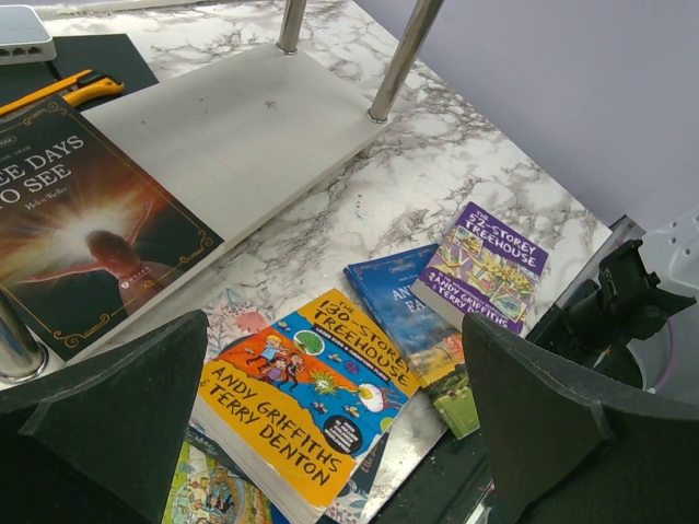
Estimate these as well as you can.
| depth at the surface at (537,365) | 9.4 centimeters |
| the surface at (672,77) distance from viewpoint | 61.4 centimeters |
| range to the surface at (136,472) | 10.0 centimeters |
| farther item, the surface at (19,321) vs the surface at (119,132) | the surface at (119,132) |
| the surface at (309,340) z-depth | 37.5 centimeters |
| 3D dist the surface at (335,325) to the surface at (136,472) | 30.8 centimeters |
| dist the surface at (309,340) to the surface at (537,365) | 29.5 centimeters |
